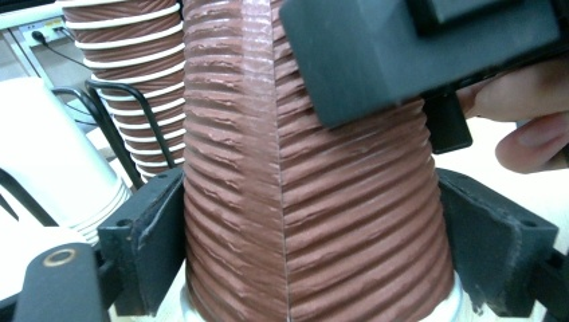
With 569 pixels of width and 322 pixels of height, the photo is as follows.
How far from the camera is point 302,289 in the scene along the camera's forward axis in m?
0.057

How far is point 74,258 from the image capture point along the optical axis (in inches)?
2.30

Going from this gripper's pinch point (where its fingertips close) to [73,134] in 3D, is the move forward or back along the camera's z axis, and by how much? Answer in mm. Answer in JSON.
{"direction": "forward", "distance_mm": 91}

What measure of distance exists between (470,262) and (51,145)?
0.234 meters

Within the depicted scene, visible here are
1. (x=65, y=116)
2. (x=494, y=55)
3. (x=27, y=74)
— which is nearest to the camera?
(x=494, y=55)

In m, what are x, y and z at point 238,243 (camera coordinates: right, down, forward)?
(-0.010, 0.017, 0.061)

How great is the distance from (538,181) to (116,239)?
34.3cm

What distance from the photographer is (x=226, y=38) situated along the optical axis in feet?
0.201

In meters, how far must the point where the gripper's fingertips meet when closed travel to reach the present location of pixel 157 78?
0.184

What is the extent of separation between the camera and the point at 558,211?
9.55 inches

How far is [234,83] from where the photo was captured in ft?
0.198

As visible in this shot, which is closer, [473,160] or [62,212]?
[62,212]

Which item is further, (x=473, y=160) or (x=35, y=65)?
(x=35, y=65)

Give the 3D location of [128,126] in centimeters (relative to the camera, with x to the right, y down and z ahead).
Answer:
(-13.8, -3.1, 25.6)

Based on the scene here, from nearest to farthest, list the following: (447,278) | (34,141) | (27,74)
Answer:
(447,278) → (34,141) → (27,74)

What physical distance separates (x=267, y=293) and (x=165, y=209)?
3.3 centimetres

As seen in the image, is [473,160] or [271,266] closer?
[271,266]

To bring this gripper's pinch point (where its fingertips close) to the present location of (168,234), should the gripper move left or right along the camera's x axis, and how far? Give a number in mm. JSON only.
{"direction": "left", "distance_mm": 39}

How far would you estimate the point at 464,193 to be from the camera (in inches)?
2.90

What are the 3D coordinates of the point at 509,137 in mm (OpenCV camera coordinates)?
(84, -9, 109)

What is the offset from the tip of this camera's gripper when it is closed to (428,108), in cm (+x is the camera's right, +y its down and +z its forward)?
(5.4, -3.1, 1.5)

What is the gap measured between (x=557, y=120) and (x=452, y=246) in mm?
58

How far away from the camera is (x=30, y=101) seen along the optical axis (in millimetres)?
178

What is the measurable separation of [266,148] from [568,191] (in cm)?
32.4

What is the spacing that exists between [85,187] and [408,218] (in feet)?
0.743

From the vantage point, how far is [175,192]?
78 mm

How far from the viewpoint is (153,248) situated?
2.69 inches
